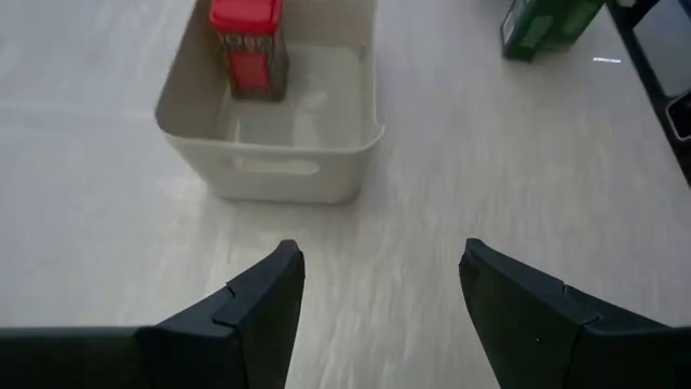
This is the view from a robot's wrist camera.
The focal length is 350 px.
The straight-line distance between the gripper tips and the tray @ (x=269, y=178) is 5.6in.
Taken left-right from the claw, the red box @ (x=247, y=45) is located 3.4in to the left.
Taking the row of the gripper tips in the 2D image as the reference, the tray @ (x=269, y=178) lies above it.
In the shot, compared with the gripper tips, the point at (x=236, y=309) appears lower.
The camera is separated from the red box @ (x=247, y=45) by 10.4in.
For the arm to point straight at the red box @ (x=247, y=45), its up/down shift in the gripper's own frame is 2.9in up.
